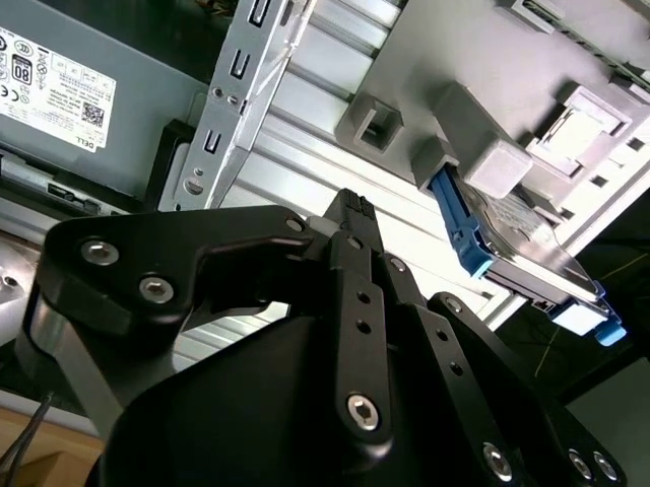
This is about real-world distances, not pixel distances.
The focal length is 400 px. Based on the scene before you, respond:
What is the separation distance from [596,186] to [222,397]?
413 millimetres

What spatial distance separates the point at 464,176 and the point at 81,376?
19.9cm

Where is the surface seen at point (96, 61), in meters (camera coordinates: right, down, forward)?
(-0.104, -0.083, 0.182)

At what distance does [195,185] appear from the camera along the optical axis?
202mm

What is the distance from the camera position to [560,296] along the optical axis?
9.71 inches

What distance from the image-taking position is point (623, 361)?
160.8 centimetres

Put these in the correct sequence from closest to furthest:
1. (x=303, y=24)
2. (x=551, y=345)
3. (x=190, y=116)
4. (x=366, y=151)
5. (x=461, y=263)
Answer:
(x=190, y=116) → (x=461, y=263) → (x=303, y=24) → (x=366, y=151) → (x=551, y=345)

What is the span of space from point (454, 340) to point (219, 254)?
59 mm

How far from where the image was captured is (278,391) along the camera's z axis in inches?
2.76

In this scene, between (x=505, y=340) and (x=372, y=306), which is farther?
(x=505, y=340)

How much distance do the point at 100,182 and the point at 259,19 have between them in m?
0.126

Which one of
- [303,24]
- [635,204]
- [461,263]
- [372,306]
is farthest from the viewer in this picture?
[635,204]

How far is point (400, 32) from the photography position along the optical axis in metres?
0.304

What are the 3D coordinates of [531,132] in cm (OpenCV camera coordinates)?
(17.6, -9.2, 33.7)

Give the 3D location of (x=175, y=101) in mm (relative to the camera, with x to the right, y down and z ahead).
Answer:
(-71, -66, 190)

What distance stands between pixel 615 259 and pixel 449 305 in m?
1.569

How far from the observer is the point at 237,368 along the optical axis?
2.77 inches

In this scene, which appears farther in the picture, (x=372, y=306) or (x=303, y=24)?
(x=303, y=24)

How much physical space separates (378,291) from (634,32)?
1.076 ft

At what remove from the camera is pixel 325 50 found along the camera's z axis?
0.318m

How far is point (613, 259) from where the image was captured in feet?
4.457

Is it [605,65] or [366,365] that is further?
[605,65]

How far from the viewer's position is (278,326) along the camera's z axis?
0.085 metres
